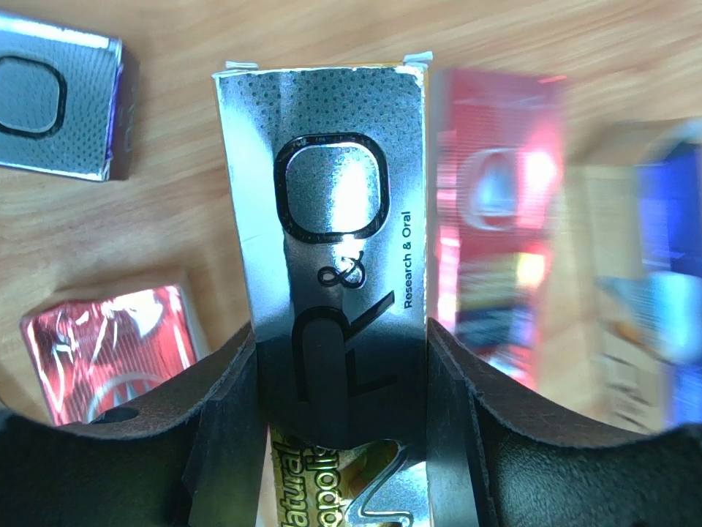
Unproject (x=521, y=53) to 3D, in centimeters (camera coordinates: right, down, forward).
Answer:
(8.6, -10.6, 23.8)

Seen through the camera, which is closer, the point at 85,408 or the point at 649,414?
the point at 85,408

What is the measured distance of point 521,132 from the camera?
0.200 meters

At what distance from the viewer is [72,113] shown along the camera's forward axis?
15.7 centimetres

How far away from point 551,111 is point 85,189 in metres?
0.199

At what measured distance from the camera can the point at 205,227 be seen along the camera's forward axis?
21.1cm

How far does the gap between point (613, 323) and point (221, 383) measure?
9.55 inches

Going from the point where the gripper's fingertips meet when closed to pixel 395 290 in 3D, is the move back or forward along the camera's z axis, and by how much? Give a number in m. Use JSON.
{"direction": "back", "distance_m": 0.036}

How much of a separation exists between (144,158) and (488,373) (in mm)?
168

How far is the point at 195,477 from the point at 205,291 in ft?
0.524

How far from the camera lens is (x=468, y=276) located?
20.5 centimetres

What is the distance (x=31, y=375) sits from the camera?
7.94 inches

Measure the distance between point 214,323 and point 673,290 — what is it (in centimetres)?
21.8

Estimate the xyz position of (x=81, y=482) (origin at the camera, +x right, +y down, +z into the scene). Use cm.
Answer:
(-2.4, 2.0, 4.2)

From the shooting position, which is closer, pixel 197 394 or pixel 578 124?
pixel 197 394

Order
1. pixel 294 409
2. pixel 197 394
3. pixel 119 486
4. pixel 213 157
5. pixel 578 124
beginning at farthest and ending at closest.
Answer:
pixel 578 124, pixel 213 157, pixel 294 409, pixel 197 394, pixel 119 486

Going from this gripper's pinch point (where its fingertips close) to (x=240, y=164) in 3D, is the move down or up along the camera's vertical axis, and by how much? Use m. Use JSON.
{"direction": "up", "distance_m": 0.042}

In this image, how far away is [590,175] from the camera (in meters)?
0.247

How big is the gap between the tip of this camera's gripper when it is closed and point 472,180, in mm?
89

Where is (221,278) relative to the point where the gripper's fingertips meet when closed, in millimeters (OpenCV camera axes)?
(-59, -14, 68)

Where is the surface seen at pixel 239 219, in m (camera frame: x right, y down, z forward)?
(-0.025, -0.010, 0.106)

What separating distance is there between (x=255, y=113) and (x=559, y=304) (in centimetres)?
22.6

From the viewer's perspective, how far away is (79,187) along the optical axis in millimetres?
195

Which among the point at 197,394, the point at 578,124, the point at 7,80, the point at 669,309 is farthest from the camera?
the point at 578,124

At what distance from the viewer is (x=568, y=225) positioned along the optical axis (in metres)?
0.262

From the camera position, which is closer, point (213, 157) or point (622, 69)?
point (213, 157)

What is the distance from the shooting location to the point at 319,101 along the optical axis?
9.9 centimetres
